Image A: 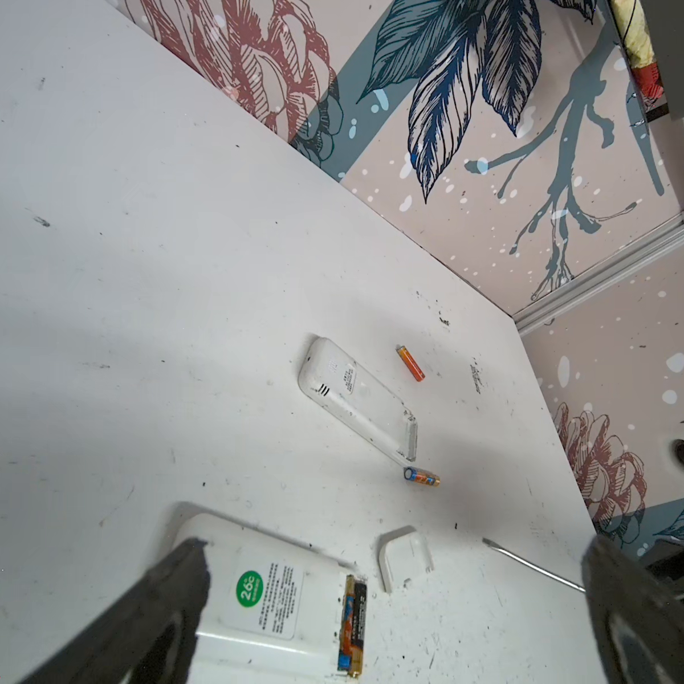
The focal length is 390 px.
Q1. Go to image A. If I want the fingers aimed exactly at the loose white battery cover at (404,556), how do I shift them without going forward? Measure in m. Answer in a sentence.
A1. To center the loose white battery cover at (404,556) on the tool axis, the gripper moves 0.012 metres to the right and 0.196 metres down.

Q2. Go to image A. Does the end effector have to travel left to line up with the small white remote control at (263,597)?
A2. Yes

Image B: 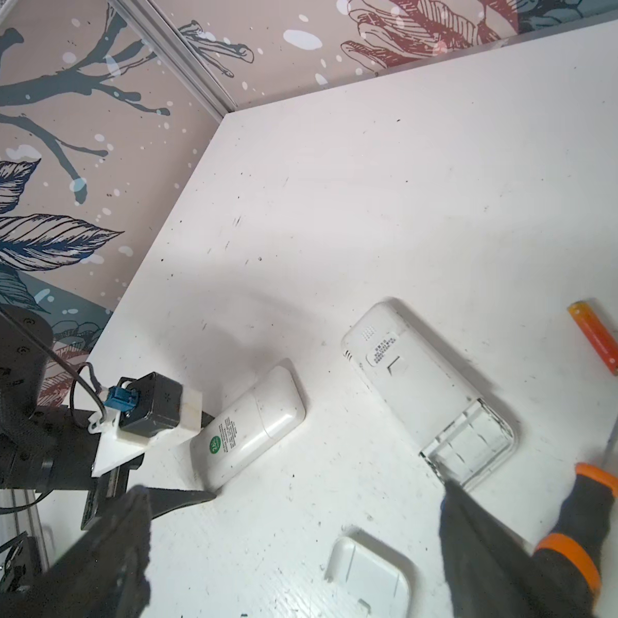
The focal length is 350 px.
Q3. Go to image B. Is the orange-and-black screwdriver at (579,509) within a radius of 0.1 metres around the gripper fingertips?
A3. No

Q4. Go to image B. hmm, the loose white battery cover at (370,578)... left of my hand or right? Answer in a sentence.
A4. The loose white battery cover at (370,578) lies to the gripper's right.

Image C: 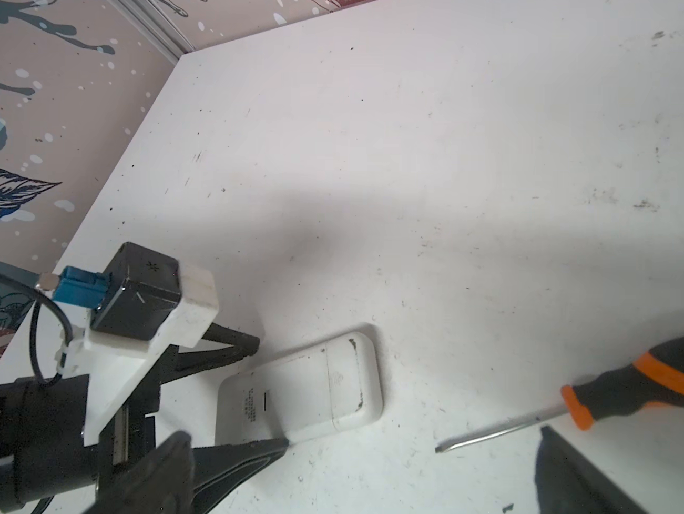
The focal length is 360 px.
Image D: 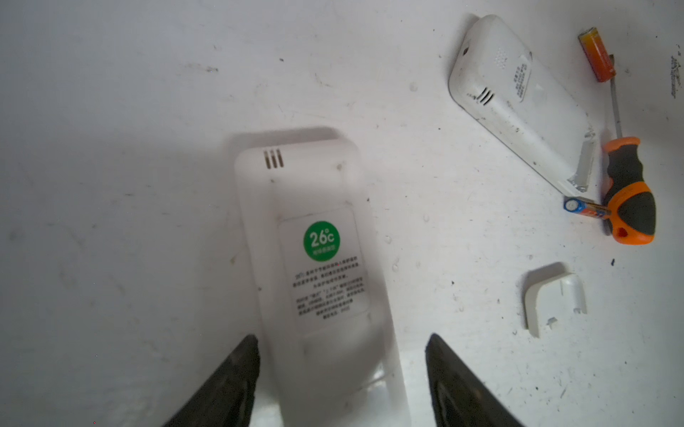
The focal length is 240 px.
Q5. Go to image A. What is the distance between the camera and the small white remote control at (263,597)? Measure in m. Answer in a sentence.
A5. Relative to the camera, the small white remote control at (263,597) sits at a depth of 0.198 metres.

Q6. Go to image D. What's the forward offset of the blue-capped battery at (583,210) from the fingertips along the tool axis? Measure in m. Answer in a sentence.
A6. Projected onto the approach axis, the distance from the fingertips to the blue-capped battery at (583,210) comes to 0.091 metres.

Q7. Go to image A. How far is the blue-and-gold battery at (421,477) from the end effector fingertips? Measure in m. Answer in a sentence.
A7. From the end effector fingertips to the blue-and-gold battery at (421,477) it is 0.272 metres.

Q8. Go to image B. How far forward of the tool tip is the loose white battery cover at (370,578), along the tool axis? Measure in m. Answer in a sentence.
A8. Depth-wise, along the approach, the loose white battery cover at (370,578) lies in front of the fingers by 0.062 metres.

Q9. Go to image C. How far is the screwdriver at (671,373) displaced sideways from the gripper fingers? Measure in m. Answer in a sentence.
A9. Relative to the jaws, the side-to-side position of the screwdriver at (671,373) is 0.134 metres to the right.

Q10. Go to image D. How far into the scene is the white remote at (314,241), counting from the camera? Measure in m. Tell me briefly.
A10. The white remote at (314,241) sits 0.096 metres from the camera.

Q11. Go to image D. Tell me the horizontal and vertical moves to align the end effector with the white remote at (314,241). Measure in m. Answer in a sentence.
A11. Aligning the claw with the white remote at (314,241) in the gripper frame takes 0.009 metres to the left and 0.034 metres up.

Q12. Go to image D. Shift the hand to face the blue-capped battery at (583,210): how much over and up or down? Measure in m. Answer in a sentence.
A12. The planar move that aligns the end effector with the blue-capped battery at (583,210) is 0.178 metres to the right and 0.008 metres up.

